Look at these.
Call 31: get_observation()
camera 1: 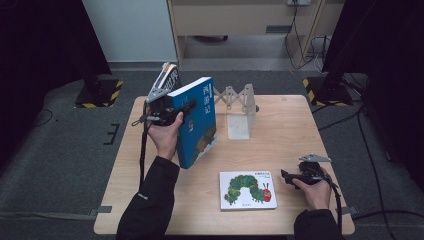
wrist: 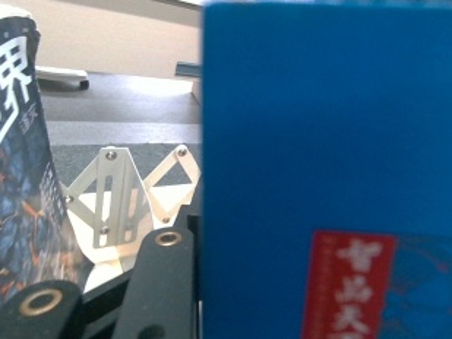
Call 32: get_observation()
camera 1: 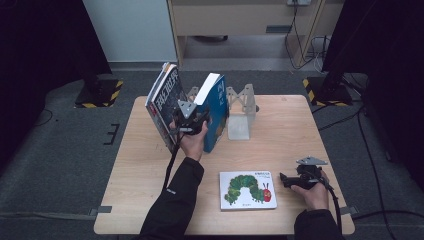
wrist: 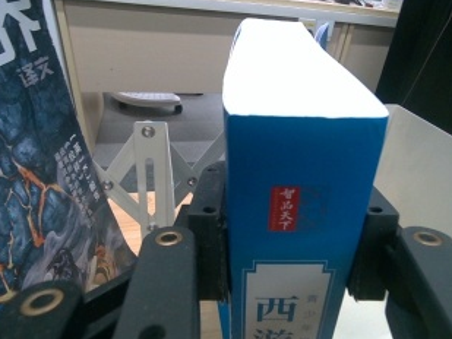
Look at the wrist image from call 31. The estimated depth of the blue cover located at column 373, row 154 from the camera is 5.5 cm.
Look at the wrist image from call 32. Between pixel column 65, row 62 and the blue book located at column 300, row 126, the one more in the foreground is the blue book located at column 300, row 126.
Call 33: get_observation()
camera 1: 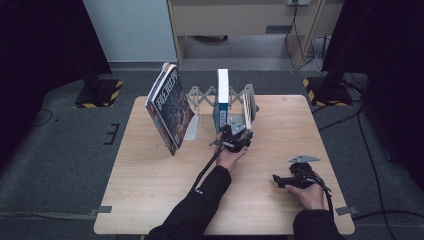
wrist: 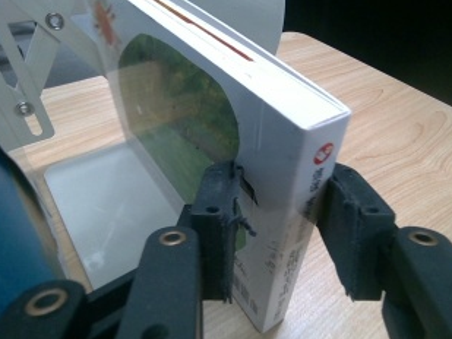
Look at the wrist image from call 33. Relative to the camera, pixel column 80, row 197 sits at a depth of 21.7 cm.
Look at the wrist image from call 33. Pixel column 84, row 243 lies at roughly 19.2 cm from the camera.
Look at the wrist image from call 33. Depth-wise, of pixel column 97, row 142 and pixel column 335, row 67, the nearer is pixel column 97, row 142.
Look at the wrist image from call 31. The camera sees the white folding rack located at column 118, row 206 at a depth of 32.3 cm.
